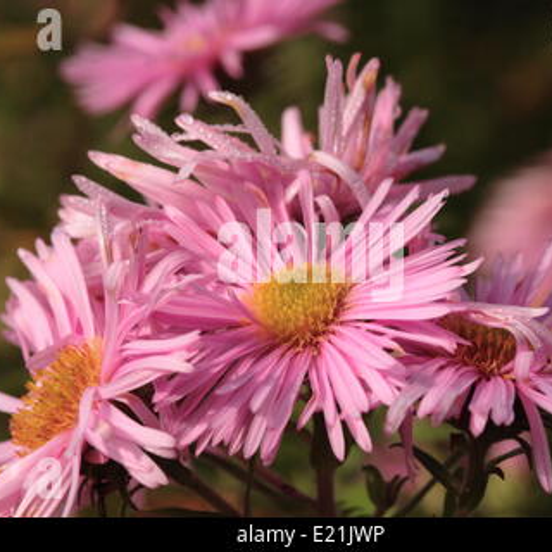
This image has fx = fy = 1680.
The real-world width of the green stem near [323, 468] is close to 0.1 in.
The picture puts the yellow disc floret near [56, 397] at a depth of 7.1 in.
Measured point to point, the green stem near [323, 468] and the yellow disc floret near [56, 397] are 1.2 in apart.
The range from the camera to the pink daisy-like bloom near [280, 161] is 7.2 in.
